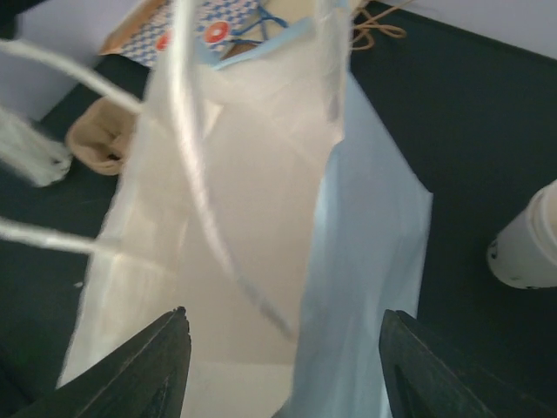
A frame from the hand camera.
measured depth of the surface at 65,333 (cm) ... 40.0
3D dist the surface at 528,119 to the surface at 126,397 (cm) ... 54.3
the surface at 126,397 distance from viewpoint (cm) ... 6.0
